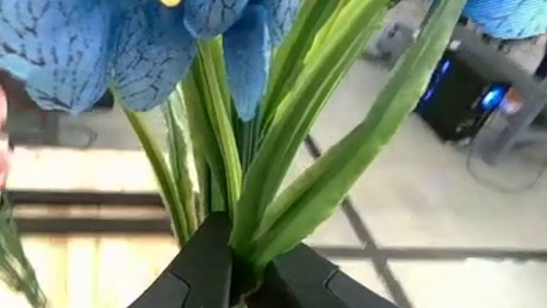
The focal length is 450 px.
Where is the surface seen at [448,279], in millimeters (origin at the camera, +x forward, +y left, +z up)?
(2074, -735, -536)

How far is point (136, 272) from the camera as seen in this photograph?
0.587m

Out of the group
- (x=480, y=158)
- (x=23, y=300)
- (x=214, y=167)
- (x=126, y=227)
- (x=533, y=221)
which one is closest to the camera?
(x=214, y=167)

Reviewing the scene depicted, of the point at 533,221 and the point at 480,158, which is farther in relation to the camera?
the point at 480,158

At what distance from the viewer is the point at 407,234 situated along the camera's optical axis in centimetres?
222.3

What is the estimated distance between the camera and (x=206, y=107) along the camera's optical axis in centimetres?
9.4

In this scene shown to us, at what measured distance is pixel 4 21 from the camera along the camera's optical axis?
71 mm

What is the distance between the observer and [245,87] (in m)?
0.088

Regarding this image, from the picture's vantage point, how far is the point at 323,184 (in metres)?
0.087

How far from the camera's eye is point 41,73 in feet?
0.240

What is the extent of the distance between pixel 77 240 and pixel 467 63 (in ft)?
9.297

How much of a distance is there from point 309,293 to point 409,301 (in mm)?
1972

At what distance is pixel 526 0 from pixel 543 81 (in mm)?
3073

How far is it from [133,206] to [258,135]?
60.5 centimetres

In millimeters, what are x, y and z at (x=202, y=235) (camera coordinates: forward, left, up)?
(89, 14, -16)

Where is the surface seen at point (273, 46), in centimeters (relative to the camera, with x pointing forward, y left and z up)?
(8.9, 0.0, 2.1)

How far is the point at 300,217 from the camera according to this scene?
0.088 meters

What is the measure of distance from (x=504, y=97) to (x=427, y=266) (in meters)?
1.387

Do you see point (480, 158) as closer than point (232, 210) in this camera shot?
No

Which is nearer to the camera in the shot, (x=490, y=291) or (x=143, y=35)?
(x=143, y=35)

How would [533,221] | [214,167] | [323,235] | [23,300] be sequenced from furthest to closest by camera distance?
[533,221], [323,235], [23,300], [214,167]

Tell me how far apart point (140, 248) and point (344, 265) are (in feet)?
4.669

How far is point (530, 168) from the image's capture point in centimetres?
314.4
